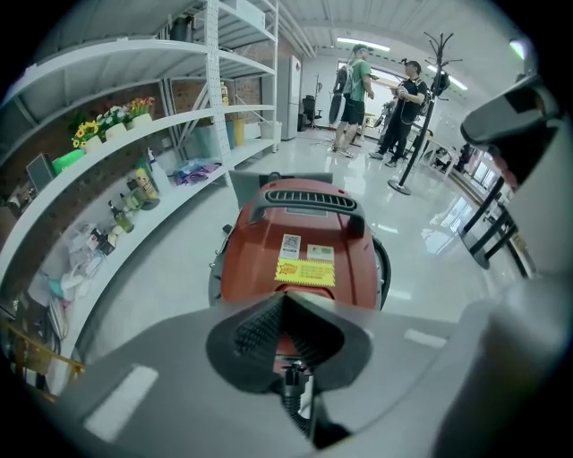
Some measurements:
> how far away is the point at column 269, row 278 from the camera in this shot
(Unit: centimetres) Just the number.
13.3
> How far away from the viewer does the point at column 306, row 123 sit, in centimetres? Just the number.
364.0
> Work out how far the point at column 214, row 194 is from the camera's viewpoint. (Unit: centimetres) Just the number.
93.0
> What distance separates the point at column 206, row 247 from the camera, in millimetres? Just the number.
618
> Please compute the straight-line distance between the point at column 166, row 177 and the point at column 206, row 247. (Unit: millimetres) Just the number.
490
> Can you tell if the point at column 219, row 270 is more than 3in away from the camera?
Yes.
